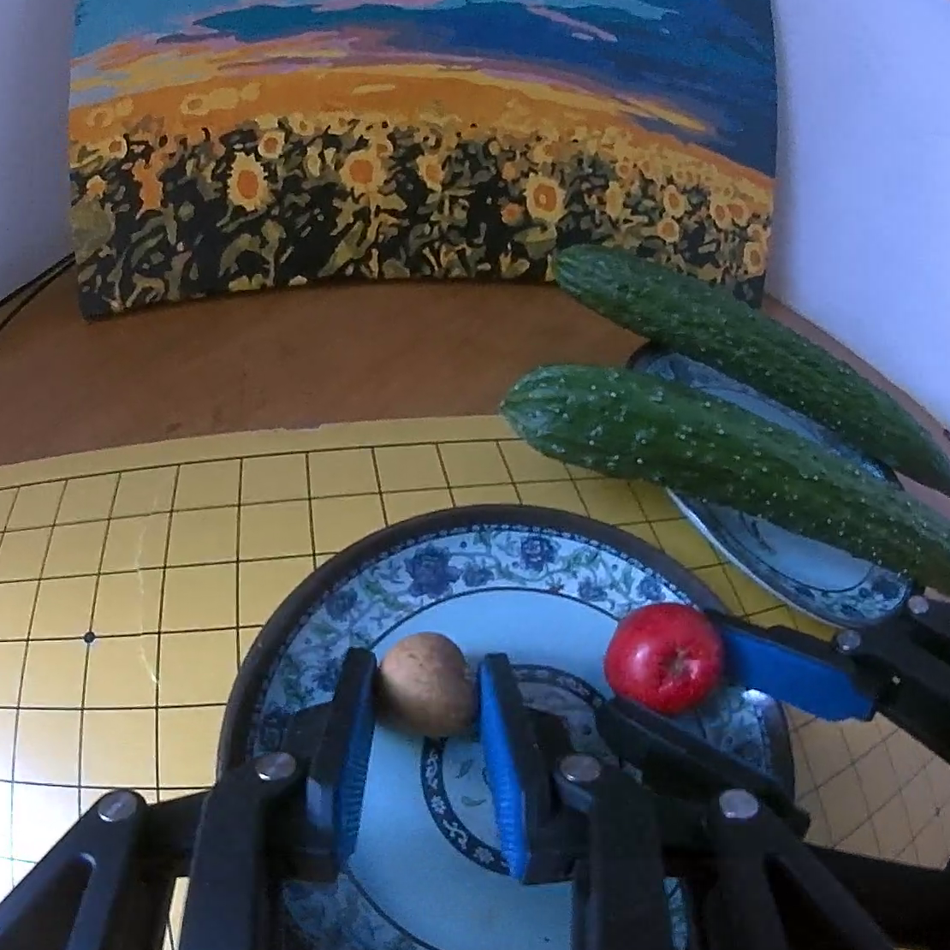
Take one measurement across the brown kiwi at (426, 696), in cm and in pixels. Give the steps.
Real span: about 2.5 cm
Edge pixels: (423, 632), (429, 738)
Span in the image = sqrt((429 - 423)^2 + (738 - 632)^2) = 106 px
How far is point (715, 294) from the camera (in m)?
0.191
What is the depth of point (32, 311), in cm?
24.6
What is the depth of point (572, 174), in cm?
25.9
